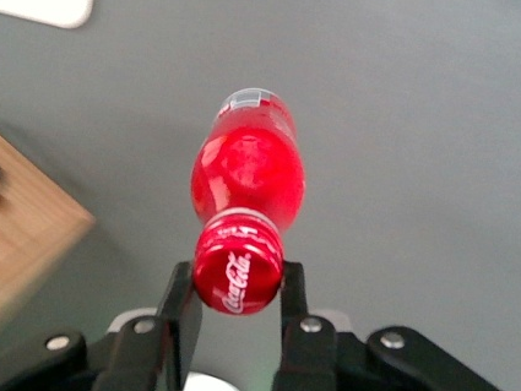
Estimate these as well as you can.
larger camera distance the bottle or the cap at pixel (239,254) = bottle
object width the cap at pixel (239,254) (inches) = 1.0
